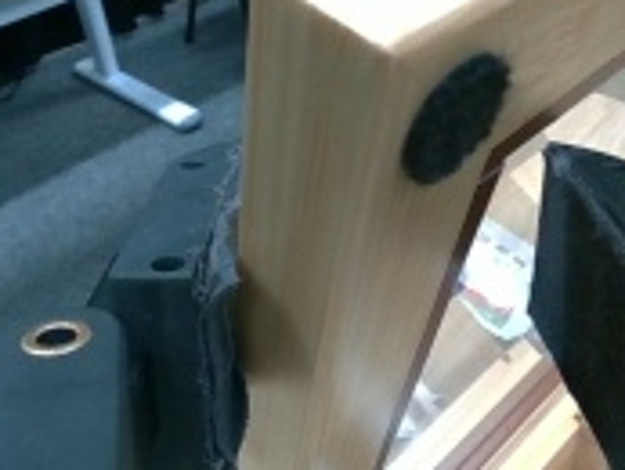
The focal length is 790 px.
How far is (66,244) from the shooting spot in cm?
161.4

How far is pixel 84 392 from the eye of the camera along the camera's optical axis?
0.219 ft

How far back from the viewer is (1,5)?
1897 millimetres

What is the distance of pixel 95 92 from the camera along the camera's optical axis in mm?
2102

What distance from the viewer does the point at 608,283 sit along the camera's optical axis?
0.086m

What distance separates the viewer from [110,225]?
1644mm

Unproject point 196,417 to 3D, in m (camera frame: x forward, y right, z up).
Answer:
(0.082, -0.012, -0.019)

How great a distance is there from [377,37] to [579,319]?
0.052 meters

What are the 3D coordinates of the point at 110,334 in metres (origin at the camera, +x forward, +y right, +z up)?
(0.074, -0.019, -0.009)

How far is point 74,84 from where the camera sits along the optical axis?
7.051ft

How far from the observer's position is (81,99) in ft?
6.809

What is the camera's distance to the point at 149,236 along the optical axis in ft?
0.282

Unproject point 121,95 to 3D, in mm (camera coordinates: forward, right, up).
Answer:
(2023, -488, 356)

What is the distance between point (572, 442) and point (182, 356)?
0.239 m
